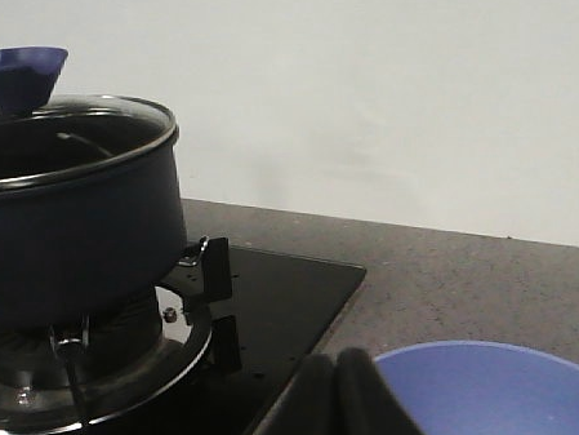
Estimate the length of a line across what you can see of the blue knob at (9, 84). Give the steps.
Real span ≈ 3.8 cm
Edge pixels: (9, 48), (9, 114)
Span in pixels = 114 - 48 = 66 px
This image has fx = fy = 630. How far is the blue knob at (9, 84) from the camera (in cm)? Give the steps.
Depth = focal length * real span / span in pixels = 630 * 3.8 / 66 = 36.3 cm
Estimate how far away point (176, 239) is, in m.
0.40
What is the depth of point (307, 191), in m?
0.65
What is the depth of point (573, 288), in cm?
49.9
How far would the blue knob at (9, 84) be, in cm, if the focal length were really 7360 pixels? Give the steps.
Depth = focal length * real span / span in pixels = 7360 * 3.8 / 66 = 423.8 cm
